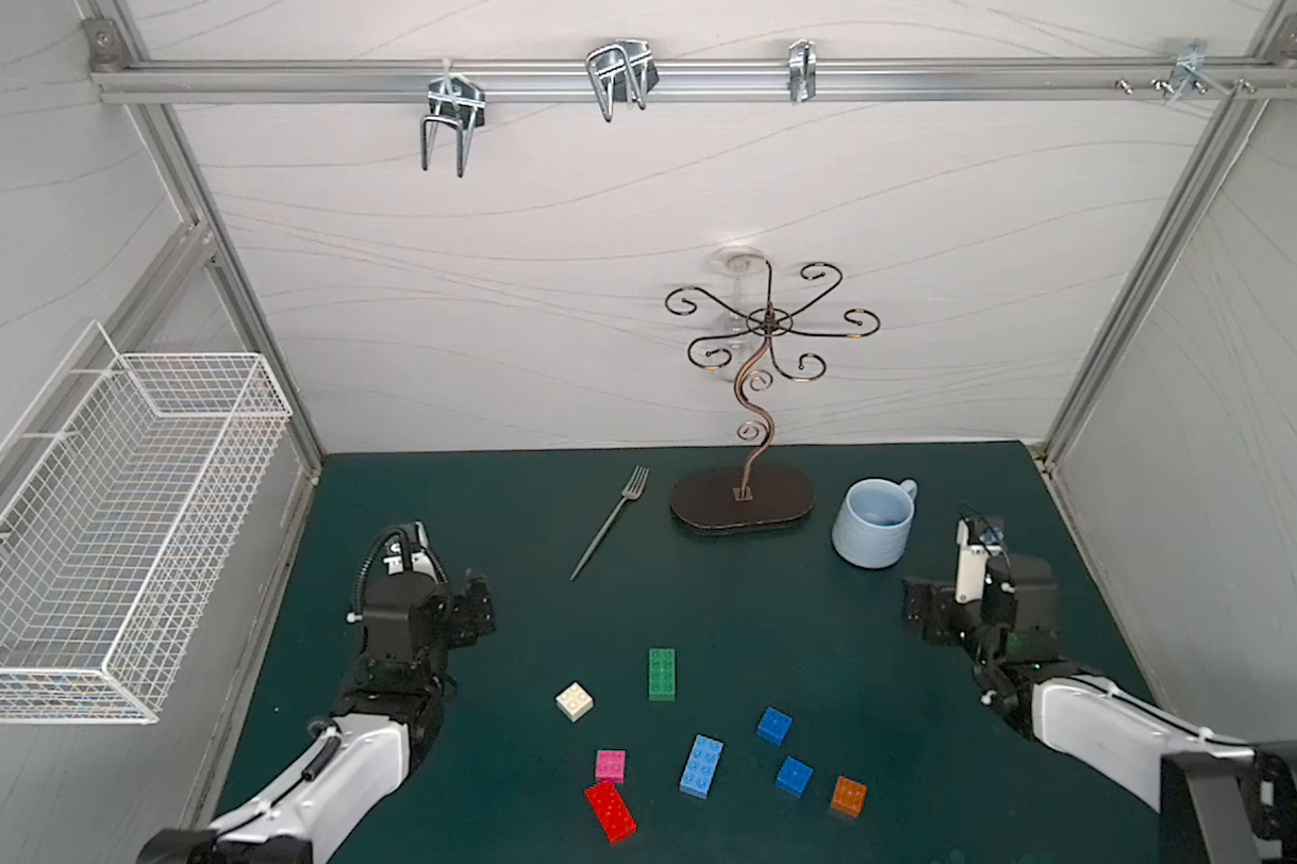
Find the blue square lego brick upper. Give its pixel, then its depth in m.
(775, 725), 0.927 m
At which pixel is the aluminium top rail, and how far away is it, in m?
(110, 79), 0.780 m
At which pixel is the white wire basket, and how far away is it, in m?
(69, 583), 0.688 m
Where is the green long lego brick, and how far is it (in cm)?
(661, 661), 99.2 cm
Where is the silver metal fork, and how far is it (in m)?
(636, 483), 1.193 m
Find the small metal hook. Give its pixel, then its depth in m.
(801, 82), 0.799 m
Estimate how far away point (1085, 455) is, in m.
1.223
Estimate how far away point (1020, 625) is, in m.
0.719
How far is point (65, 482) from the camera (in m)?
0.700
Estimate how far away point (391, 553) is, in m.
0.749
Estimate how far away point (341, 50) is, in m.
0.813
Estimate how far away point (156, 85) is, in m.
0.809
